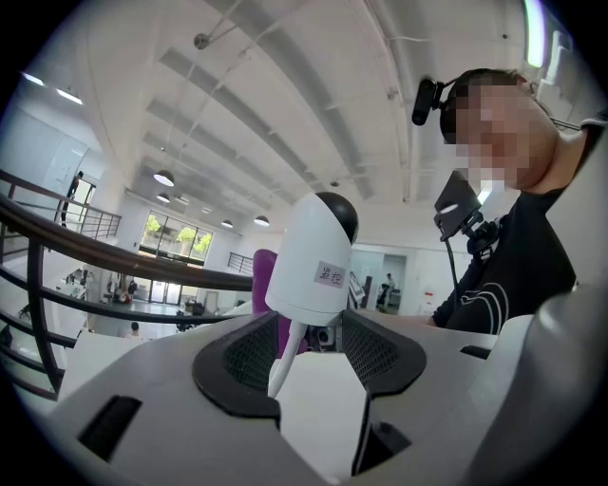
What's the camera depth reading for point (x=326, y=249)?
Roughly 0.10 metres

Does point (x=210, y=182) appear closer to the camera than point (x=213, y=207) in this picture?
Yes

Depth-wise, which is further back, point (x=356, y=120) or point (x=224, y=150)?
Point (x=224, y=150)

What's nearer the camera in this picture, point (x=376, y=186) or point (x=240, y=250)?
Point (x=376, y=186)

